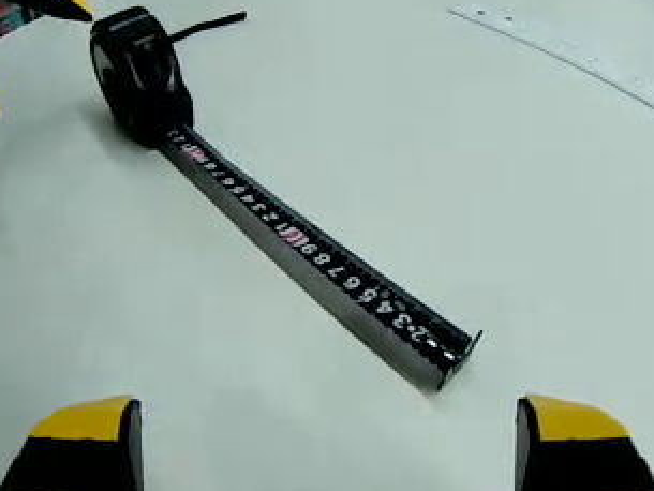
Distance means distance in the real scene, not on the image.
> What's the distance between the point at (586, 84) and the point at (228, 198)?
Approx. 32.7 cm.
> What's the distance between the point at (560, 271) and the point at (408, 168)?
Approx. 11.0 cm.
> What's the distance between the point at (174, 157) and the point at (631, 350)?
Approx. 28.3 cm.
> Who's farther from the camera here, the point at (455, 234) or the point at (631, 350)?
The point at (455, 234).
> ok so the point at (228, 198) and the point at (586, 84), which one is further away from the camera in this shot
The point at (586, 84).
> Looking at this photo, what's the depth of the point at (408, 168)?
Approx. 27.0 cm.
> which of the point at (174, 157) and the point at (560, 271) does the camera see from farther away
The point at (174, 157).
